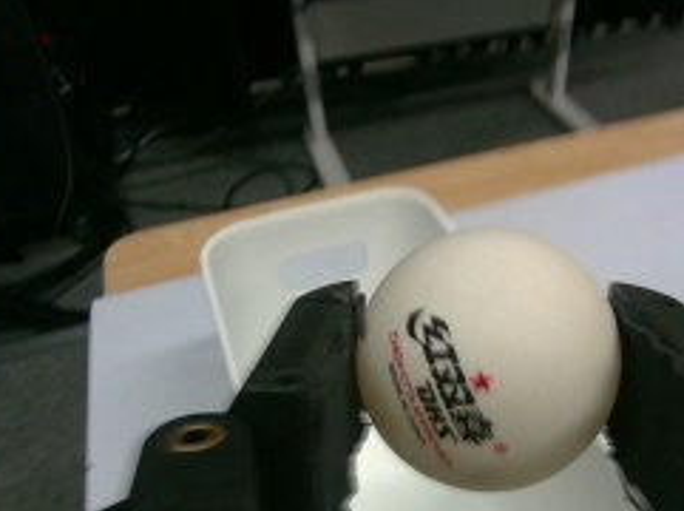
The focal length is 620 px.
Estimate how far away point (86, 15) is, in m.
1.621
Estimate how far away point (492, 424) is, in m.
0.082
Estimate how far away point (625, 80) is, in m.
2.070
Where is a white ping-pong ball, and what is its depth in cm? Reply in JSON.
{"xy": [486, 361], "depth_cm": 8.0}
